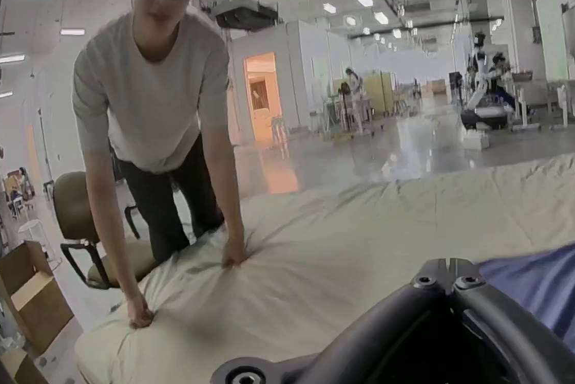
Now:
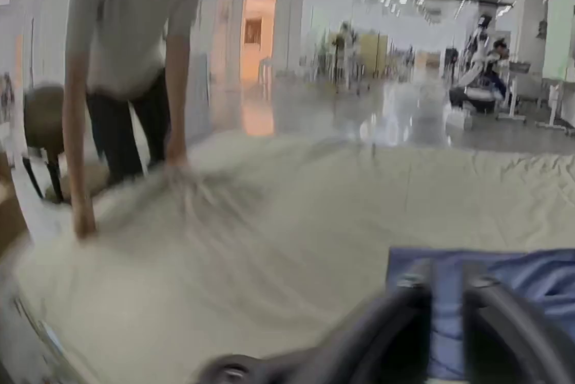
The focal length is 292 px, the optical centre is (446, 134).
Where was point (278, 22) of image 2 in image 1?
[281, 80]
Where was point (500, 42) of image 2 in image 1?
[499, 57]
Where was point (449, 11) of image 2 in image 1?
[444, 37]
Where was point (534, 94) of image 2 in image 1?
[542, 99]
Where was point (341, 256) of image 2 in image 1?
[385, 284]
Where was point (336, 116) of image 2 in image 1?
[356, 161]
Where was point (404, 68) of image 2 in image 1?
[413, 101]
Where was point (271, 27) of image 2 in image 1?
[276, 86]
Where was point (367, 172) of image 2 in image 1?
[395, 206]
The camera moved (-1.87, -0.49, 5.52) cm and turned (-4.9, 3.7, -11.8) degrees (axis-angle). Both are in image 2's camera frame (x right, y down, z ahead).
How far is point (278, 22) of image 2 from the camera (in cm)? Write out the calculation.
Same point in image 1: (281, 80)
Lens distortion: too large to triangulate
Depth: about 612.3 cm
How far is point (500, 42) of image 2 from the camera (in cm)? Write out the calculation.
Same point in image 1: (499, 57)
Lens distortion: small
Corrected for the turn = (499, 57) rotated by (4.9, -3.7, 11.8) degrees = (498, 42)
Disparity in x = 498 - 500 = -2 px, too small to triangulate
Depth: about 529.0 cm
